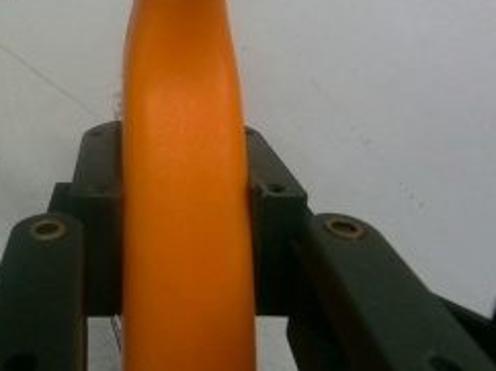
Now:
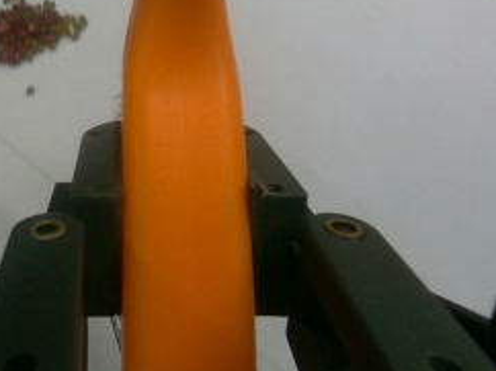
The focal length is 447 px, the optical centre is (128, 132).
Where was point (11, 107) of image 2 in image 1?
out of view
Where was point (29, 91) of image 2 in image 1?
out of view
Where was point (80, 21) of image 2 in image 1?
out of view
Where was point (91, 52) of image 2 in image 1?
out of view
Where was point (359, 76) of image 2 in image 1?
out of view
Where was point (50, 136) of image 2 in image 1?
[29, 31]
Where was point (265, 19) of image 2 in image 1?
out of view
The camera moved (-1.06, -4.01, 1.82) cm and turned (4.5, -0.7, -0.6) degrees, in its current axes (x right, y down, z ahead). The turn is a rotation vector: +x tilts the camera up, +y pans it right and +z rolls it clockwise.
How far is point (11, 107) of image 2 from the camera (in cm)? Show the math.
In image 1: out of view, so can't triangulate
Estimated depth ≈ 25.2 cm
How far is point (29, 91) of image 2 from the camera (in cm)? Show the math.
In image 1: out of view, so can't triangulate
Estimated depth ≈ 25.7 cm
